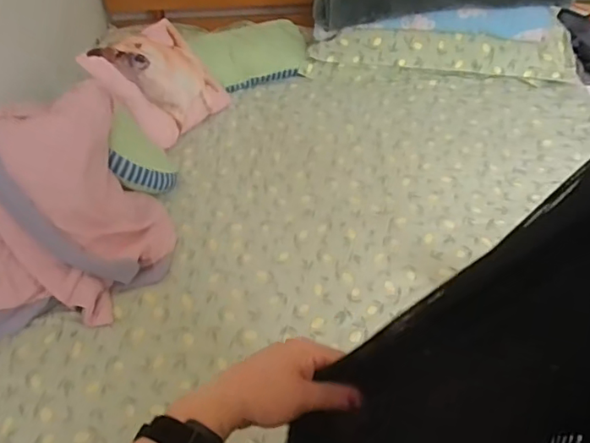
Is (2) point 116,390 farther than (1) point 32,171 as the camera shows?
No

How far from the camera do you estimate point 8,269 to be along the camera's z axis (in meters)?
1.028

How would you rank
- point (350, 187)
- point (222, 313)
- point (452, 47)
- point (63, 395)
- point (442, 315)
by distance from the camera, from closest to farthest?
point (442, 315) < point (63, 395) < point (222, 313) < point (350, 187) < point (452, 47)

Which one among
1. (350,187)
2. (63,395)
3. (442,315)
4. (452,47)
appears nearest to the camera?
(442,315)

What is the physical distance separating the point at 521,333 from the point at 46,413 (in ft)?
2.715

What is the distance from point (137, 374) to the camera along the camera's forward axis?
0.951 meters

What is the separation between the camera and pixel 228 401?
0.406m

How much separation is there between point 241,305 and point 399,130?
2.235 feet

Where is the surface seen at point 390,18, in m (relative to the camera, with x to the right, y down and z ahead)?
(0.260, -0.552, 1.560)

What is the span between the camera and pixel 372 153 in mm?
1393

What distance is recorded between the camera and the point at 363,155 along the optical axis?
1394 mm

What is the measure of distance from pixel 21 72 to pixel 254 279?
3.515ft

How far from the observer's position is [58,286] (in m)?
1.065

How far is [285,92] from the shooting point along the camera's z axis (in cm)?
162.2

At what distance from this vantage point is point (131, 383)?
939 millimetres

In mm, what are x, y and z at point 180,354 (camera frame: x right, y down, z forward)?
(-202, 235, 972)

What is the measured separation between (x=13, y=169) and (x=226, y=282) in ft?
1.478

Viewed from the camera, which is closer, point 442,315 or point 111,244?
point 442,315

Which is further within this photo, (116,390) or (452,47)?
(452,47)

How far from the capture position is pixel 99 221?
108.3 centimetres

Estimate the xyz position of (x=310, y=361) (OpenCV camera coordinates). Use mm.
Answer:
(12, 110, 437)

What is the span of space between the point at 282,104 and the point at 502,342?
1.329 metres

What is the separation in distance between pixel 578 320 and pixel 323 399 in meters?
0.202
